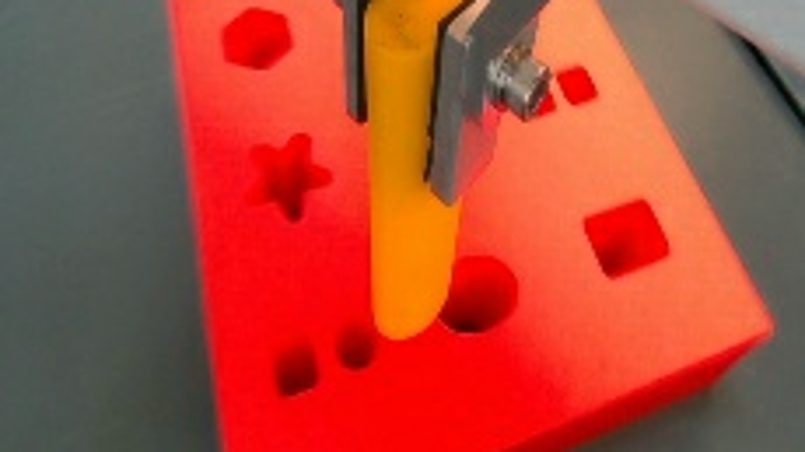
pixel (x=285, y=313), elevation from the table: 5 cm
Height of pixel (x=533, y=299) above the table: 5 cm
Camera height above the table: 25 cm
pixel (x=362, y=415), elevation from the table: 5 cm
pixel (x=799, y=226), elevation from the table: 0 cm
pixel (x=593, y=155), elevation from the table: 5 cm
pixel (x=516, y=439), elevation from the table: 5 cm
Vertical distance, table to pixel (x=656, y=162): 5 cm
